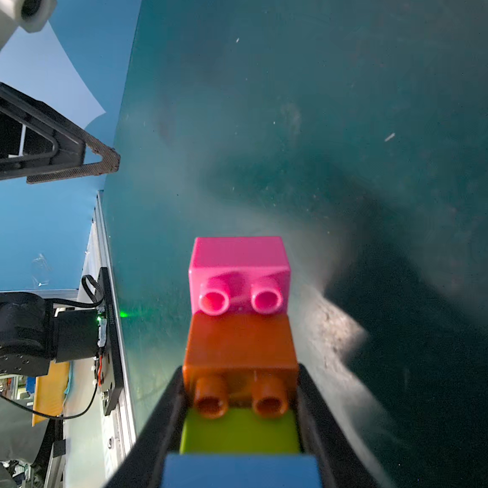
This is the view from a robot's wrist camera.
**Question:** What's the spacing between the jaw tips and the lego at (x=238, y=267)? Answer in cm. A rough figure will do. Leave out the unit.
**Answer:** 4

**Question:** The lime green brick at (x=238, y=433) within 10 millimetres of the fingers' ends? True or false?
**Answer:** false

